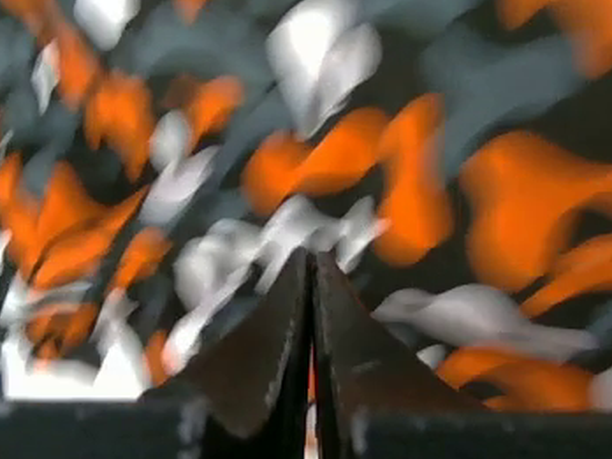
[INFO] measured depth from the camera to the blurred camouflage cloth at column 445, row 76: 210 mm
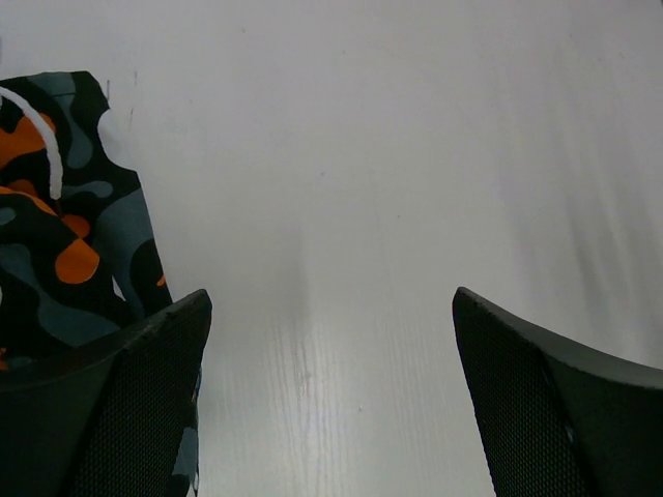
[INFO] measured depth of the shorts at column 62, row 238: 153 mm
